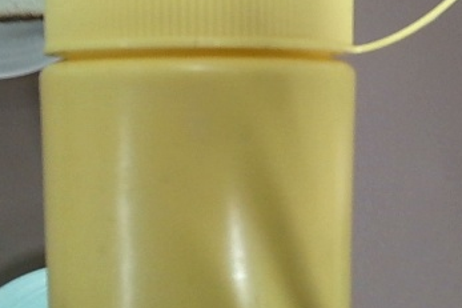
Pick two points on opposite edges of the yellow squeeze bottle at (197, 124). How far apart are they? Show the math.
True span ≈ 5.4 cm
Edges: (43, 124), (352, 124)
Apparent span = 352 - 43 = 309 px
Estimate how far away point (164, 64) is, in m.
0.077
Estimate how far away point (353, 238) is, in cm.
40.6
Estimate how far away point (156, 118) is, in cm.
7.7
